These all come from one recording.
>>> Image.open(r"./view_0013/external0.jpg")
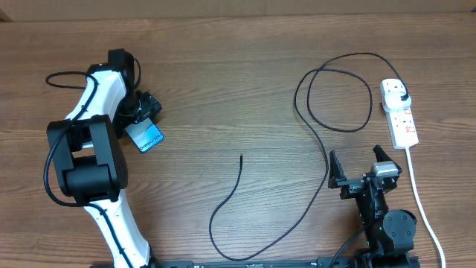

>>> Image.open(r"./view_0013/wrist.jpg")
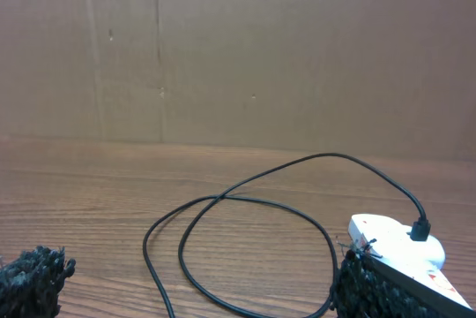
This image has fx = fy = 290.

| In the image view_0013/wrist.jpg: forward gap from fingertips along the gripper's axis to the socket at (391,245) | 6.1 inches |
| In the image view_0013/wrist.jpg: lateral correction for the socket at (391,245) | right |
